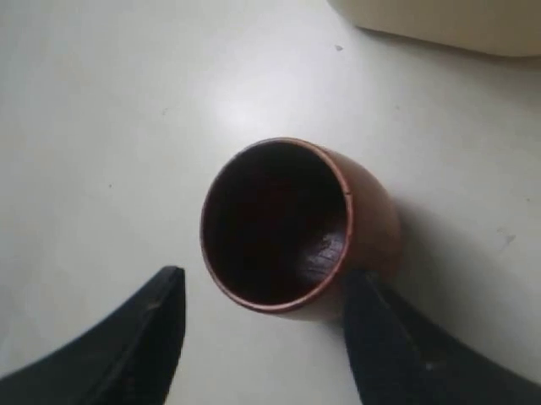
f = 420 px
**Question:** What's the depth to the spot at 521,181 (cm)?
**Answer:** About 18.7 cm.

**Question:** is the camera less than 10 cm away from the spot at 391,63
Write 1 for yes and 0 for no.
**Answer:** 0

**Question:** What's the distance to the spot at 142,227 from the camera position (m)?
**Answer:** About 0.294 m.

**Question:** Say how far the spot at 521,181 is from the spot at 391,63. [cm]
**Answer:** About 9.0 cm.

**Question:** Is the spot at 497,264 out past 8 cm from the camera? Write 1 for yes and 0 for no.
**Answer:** 1

